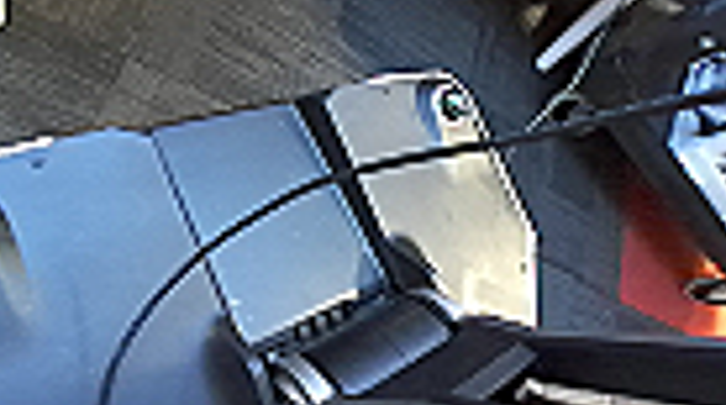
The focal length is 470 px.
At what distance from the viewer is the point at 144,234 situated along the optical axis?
0.386 meters

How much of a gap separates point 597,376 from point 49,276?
15.17 inches

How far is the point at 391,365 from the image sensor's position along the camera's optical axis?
38.1cm

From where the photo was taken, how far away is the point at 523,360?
0.325m

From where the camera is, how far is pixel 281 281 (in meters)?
0.461

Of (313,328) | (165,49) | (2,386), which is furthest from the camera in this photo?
(165,49)

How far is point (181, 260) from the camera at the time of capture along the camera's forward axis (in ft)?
1.299

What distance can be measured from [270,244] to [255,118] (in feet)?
0.474

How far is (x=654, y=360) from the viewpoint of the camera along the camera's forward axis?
0.266 metres

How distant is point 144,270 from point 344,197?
22.8cm

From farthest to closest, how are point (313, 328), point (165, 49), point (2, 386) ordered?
point (165, 49), point (313, 328), point (2, 386)

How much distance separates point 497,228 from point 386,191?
0.169m

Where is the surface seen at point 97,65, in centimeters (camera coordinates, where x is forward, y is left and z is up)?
(60.6, 33.7, 17.3)

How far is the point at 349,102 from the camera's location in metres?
0.545

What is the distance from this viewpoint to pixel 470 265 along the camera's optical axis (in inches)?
22.14

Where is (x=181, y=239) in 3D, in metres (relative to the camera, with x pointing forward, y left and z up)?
(0.400, 0.155, -0.032)

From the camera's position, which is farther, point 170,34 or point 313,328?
point 170,34

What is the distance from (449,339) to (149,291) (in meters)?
0.247

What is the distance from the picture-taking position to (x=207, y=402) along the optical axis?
36.1 centimetres

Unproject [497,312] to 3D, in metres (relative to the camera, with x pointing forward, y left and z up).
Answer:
(0.560, -0.161, -0.133)

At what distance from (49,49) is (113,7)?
3.95 inches

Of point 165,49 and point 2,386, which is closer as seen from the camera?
point 2,386

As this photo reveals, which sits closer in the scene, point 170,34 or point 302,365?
point 302,365
